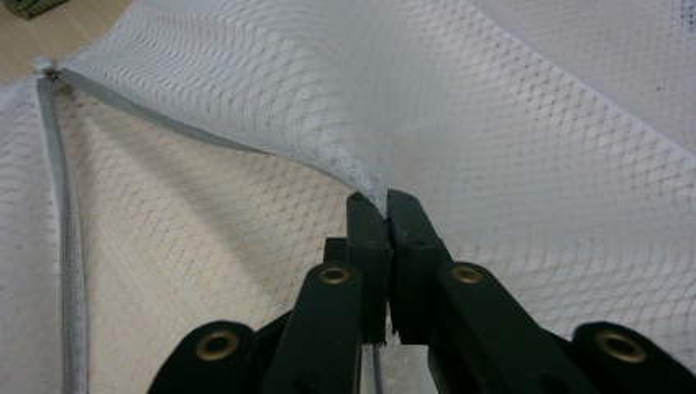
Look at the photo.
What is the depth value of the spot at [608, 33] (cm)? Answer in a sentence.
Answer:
Along the camera's viewing axis, the spot at [608, 33] is 22.5 cm out.
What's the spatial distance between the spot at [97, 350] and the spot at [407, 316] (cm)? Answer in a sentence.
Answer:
The straight-line distance between the spot at [97, 350] and the spot at [407, 316] is 14.2 cm.
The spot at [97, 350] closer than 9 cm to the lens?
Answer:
No
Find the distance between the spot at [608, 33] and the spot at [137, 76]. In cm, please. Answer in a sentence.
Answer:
The spot at [608, 33] and the spot at [137, 76] sit about 28.1 cm from each other.
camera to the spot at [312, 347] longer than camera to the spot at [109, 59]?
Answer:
No
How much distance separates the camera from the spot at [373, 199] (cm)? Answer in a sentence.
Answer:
From the lens, the spot at [373, 199] is about 10.6 cm away.
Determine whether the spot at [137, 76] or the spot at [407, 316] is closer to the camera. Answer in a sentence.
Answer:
Of the spot at [137, 76] and the spot at [407, 316], nearest the camera position is the spot at [407, 316].
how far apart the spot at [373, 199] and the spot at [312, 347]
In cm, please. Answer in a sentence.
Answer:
Measured point to point, the spot at [373, 199] and the spot at [312, 347] are 5.7 cm apart.
